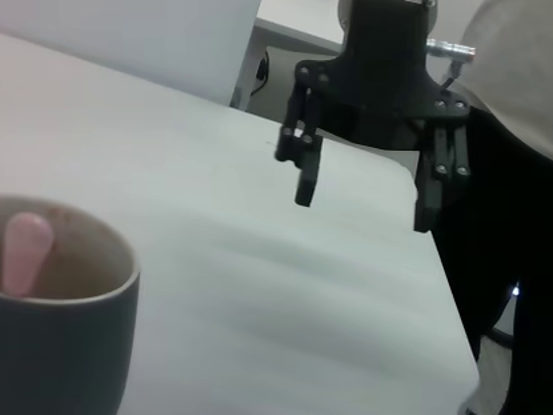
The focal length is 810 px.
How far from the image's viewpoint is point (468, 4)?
244.6 cm

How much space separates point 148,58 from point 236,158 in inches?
7.18

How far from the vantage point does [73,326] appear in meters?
0.281

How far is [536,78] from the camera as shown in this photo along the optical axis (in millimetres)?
872

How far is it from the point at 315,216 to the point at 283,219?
0.036m

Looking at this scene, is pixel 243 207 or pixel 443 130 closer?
pixel 443 130

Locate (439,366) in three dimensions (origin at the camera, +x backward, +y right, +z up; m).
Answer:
(-0.489, 0.099, -0.096)

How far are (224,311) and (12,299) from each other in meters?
0.210

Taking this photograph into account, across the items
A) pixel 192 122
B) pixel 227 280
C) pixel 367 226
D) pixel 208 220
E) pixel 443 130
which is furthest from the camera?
pixel 192 122

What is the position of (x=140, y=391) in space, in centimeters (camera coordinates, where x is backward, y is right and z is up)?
(-38.0, -6.4, -8.7)

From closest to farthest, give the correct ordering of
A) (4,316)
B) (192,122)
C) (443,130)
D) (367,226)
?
(4,316)
(443,130)
(367,226)
(192,122)

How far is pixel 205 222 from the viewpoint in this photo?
1.870 ft

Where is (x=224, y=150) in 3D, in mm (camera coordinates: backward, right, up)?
(-716, -46, 50)

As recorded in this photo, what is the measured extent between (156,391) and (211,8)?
1.653ft

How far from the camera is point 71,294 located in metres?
0.327

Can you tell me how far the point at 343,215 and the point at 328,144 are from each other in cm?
17.8

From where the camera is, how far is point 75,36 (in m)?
0.816

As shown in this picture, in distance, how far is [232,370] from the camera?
419 mm

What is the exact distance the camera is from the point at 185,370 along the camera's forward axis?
0.406 meters

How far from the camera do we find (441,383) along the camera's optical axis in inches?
18.54

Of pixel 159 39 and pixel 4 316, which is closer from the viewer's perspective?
pixel 4 316

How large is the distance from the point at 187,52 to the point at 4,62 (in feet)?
0.571

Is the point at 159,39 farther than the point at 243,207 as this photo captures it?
Yes
